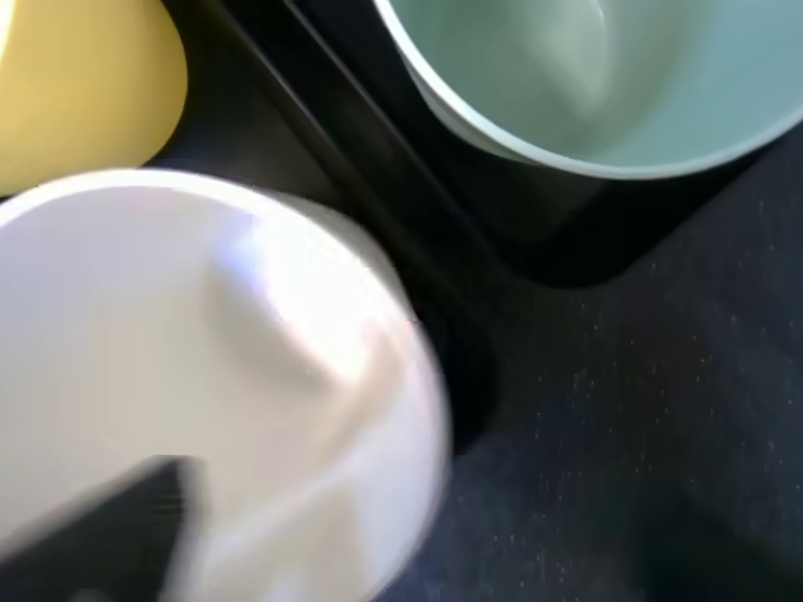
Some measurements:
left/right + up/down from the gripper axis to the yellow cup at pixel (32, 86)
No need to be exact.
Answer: Left by 6 cm / up by 7 cm
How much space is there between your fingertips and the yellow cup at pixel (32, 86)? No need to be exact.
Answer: About 9 cm
